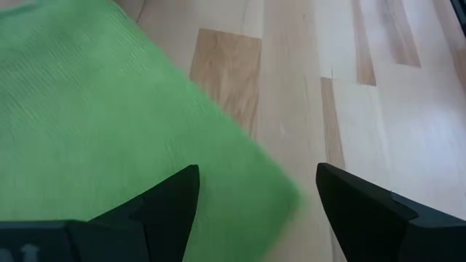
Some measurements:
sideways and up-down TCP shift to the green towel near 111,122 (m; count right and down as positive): -0.073, -0.020
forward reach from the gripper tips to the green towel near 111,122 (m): 0.017
